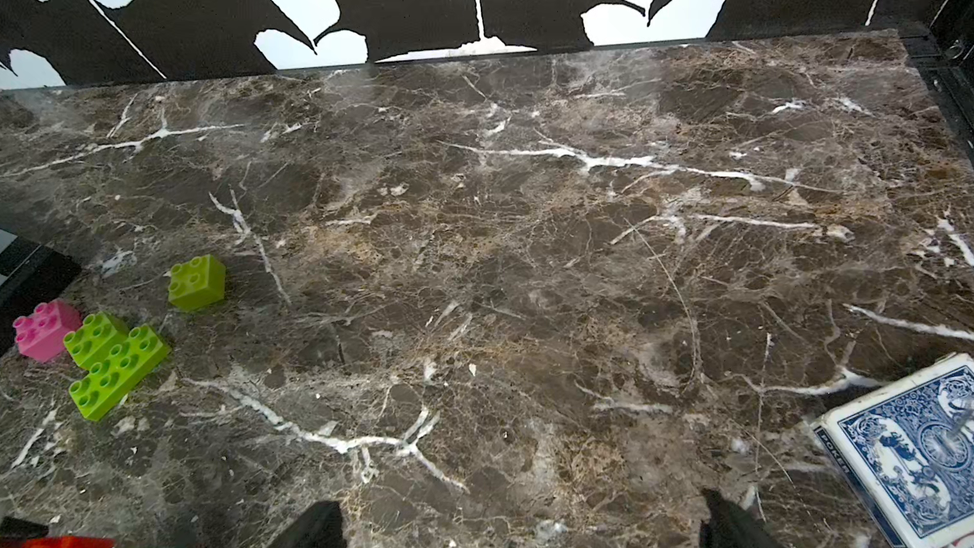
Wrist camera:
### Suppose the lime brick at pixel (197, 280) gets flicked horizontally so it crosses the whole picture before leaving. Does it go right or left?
Right

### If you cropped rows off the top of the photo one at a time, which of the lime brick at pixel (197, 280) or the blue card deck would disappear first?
The lime brick

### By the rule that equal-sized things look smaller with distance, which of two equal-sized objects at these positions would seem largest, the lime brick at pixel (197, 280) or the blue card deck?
The blue card deck

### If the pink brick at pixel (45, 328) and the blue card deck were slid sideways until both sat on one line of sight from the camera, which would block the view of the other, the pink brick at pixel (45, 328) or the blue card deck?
The blue card deck

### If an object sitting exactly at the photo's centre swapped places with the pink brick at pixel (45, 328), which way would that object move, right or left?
Left

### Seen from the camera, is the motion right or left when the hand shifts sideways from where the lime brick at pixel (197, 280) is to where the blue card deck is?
Right

